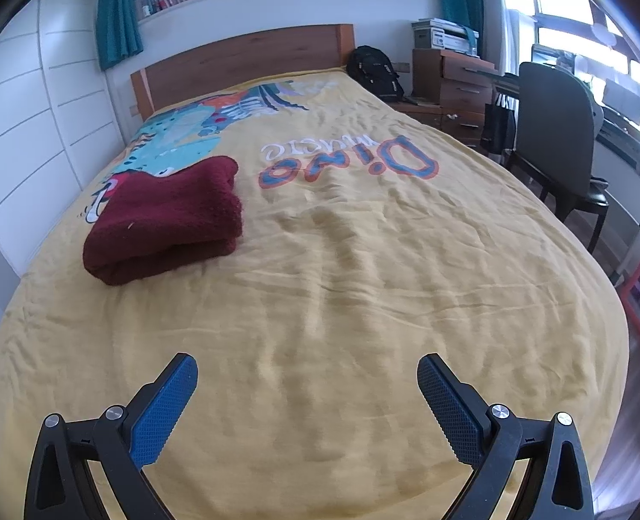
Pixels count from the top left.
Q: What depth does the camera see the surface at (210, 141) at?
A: around 73.9 centimetres
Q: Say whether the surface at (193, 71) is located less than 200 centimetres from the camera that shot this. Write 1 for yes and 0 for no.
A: 1
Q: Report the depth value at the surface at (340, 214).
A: around 33.3 centimetres
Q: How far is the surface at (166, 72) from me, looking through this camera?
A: around 120.0 centimetres
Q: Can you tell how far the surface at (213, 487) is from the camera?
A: around 13.4 centimetres
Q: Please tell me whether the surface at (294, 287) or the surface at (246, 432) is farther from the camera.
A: the surface at (294, 287)
